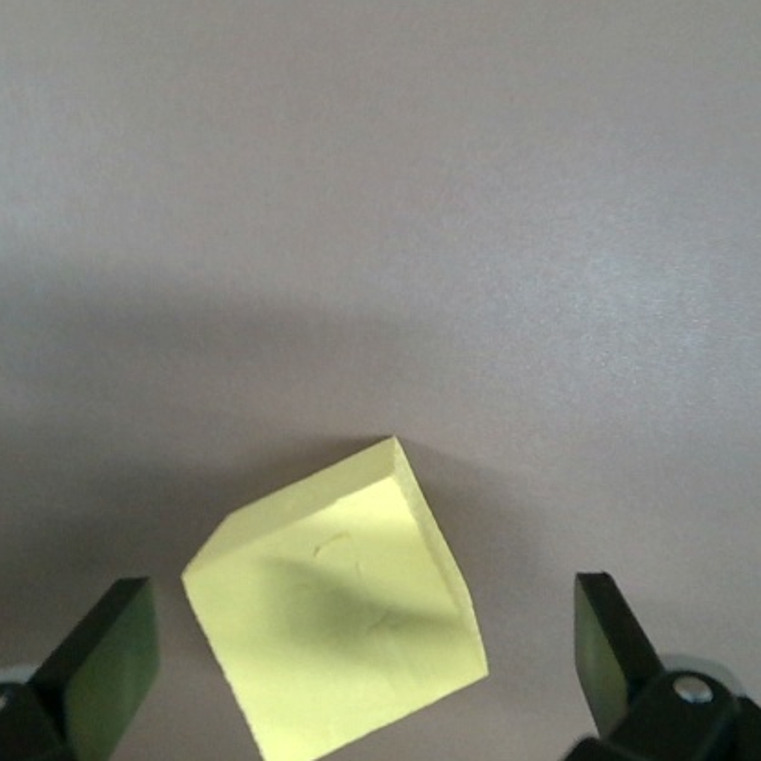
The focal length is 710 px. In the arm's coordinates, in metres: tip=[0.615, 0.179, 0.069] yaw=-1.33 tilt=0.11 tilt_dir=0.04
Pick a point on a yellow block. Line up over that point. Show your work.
Yellow block: at (339, 614)
Where the gripper would land: (369, 554)
Offset right in the picture ≈ -0.008 m
Offset up in the picture ≈ -0.017 m
Picture right, in the arm's axes = (cos(yaw), sin(yaw)) = (cos(-1.33), sin(-1.33)) = (0.238, -0.971)
Picture up, in the arm's axes = (-sin(yaw), cos(yaw)) = (0.971, 0.238)
Move = offset right × picture right + offset up × picture up = -0.008 × (0.238, -0.971) + (-0.017) × (0.971, 0.238) = (-0.018, 0.004) m
New position = tip + move = (0.615, 0.179) + (-0.018, 0.004) = (0.597, 0.183) m
Distance to move = √((-0.018)² + 0.004²) = 0.018 m
Already lined up (within 0.02 m)? 0.018 < 0.02, so yes
